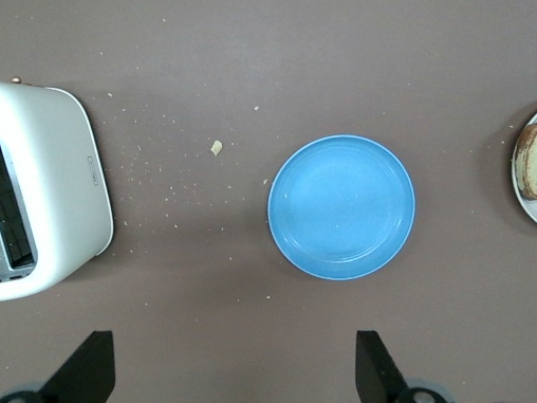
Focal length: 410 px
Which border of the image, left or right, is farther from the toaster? right
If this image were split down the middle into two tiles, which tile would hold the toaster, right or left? left
